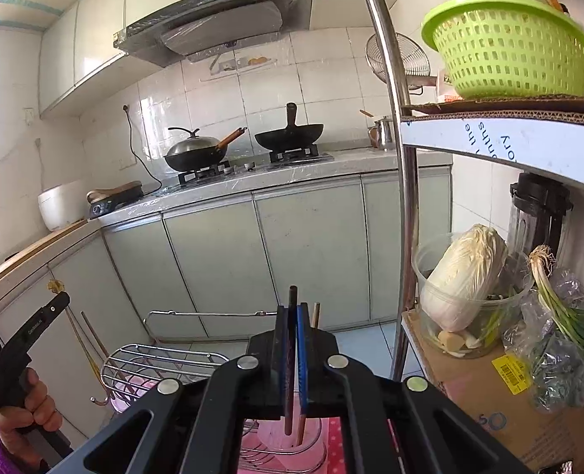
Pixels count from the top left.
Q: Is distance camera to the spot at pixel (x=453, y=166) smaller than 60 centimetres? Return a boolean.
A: false
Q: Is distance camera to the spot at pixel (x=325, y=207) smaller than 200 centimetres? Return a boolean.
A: true
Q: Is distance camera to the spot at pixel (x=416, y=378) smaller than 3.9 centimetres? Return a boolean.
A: false
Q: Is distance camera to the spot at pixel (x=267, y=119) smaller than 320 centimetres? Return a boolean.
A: true
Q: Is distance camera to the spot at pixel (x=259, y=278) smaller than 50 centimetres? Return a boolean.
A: false
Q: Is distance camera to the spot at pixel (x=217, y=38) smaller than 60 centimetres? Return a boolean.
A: false
